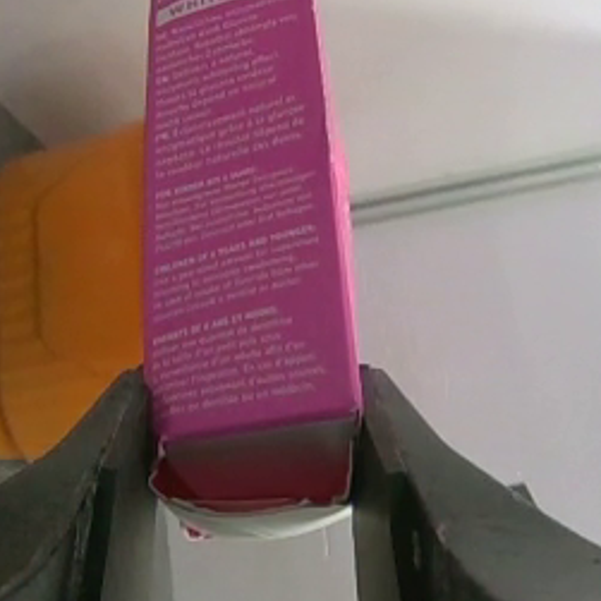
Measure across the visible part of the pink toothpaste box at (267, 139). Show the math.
True size ≈ 3.2 cm
Endpoints: (148, 145), (337, 136)
Size in pixels = √((337 - 148)² + (145 - 136)²) = 189 px
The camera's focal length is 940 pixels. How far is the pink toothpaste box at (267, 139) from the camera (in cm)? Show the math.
Depth = focal length · true size / size in pixels = 940 · 3.2 / 189 = 15.9 cm
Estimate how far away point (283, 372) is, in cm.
13.1
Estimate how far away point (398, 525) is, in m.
0.10
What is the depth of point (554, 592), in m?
0.06
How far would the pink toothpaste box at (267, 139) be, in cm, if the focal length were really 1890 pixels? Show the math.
Depth = focal length · true size / size in pixels = 1890 · 3.2 / 189 = 32.0 cm
